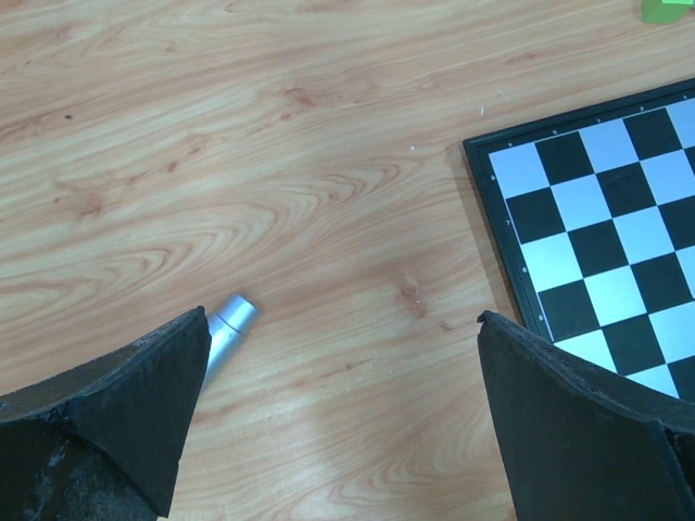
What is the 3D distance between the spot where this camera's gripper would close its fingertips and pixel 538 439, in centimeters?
6.7

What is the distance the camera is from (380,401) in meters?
0.34

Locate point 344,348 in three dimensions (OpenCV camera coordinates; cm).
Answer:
(-0.2, 6.5, 34.5)

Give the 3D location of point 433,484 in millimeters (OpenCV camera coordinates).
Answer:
(61, 159, 330)

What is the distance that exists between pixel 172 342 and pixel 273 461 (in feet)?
0.82

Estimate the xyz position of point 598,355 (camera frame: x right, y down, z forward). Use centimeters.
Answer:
(17.5, 6.6, 32.4)

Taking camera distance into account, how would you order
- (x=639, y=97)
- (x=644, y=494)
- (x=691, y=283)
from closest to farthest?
(x=644, y=494), (x=691, y=283), (x=639, y=97)

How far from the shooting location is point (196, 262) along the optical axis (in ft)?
1.16

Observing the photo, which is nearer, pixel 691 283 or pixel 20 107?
pixel 691 283

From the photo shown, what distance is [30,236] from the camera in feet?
1.17

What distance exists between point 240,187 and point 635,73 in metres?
0.33

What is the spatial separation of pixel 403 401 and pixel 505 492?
0.315 feet

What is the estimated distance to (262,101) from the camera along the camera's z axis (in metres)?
0.37

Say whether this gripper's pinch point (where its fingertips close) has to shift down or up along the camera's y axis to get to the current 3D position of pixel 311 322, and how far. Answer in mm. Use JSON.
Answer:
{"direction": "down", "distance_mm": 27}

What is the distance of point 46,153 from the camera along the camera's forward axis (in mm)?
365

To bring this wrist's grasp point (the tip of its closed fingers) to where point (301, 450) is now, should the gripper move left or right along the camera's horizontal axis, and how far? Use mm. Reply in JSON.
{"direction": "left", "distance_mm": 32}

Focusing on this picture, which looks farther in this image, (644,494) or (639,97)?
(639,97)

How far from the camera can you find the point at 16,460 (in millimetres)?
61

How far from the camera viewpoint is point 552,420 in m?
0.10

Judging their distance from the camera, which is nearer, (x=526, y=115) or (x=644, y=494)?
(x=644, y=494)

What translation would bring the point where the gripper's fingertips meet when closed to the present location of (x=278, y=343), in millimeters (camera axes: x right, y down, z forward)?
(-50, 42, 195)

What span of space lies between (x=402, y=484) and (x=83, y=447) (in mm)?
296

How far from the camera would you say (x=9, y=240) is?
35.5 centimetres

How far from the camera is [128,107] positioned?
37.2 centimetres

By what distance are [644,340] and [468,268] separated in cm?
13.0

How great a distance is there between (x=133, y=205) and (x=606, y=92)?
0.39 meters

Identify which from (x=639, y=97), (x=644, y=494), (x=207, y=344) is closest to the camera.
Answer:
(x=644, y=494)
